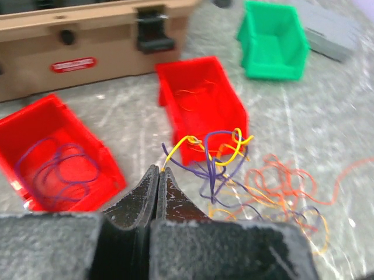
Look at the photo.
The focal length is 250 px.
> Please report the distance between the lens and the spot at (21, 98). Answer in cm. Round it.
It's roughly 46 cm from the lens.
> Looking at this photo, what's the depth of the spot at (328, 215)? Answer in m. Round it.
Roughly 0.44 m from the viewpoint.
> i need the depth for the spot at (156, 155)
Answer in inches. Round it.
It's 17 in away.
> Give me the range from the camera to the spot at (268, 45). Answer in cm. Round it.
Somewhere near 63 cm.
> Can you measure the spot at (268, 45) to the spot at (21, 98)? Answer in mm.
About 562 mm.
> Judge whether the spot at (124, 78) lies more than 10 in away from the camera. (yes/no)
Yes
